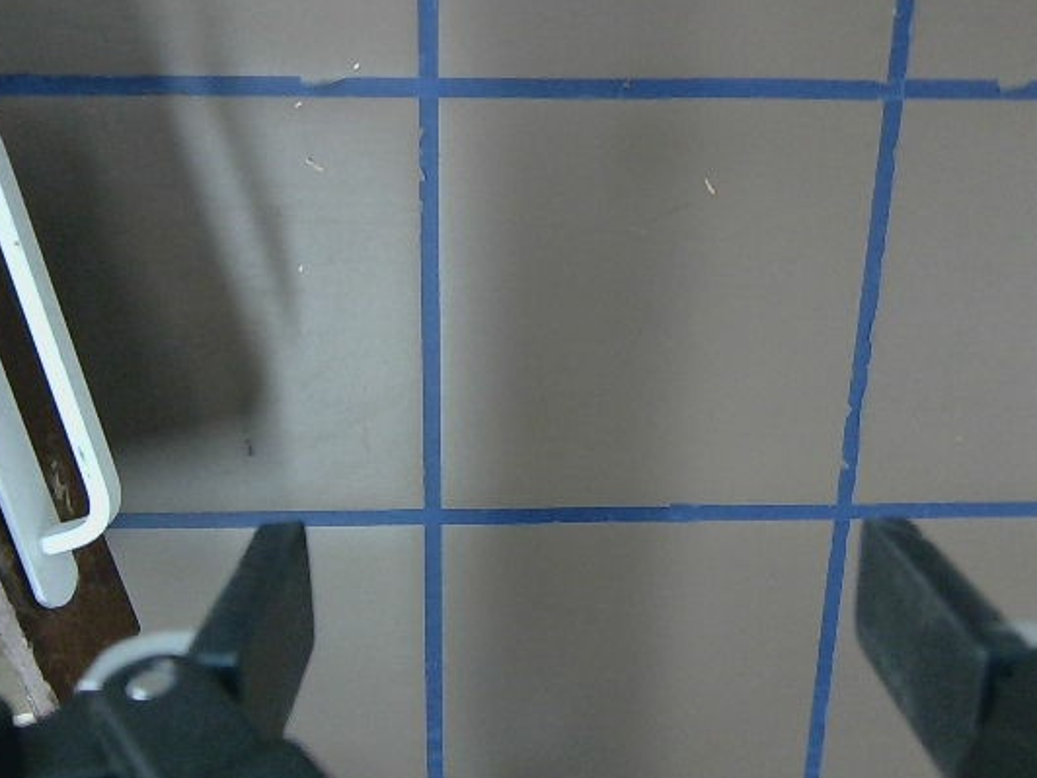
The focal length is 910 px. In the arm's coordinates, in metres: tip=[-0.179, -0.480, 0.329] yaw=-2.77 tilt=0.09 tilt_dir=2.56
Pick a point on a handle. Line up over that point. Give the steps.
Handle: pixel (43, 539)
Going straight down, the gripper lands at: (521, 222)
Error right in the image ≈ -0.180 m
Error up in the image ≈ -0.081 m
Image right, in the arm's axes = (cos(yaw), sin(yaw)) = (cos(-2.77), sin(-2.77)) = (-0.932, -0.363)
Image up, in the arm's axes = (-sin(yaw), cos(yaw)) = (0.363, -0.932)
Move = error right × image right + error up × image up = -0.180 × (-0.932, -0.363) + (-0.081) × (0.363, -0.932) = (0.138, 0.141) m
Target = tip + move = (-0.179, -0.480) + (0.138, 0.141) = (-0.041, -0.339) m
Distance to move = √(0.138² + 0.141²) = 0.197 m
Lined up before the move (within 0.02 m)? 0.197 ≥ 0.02, so no
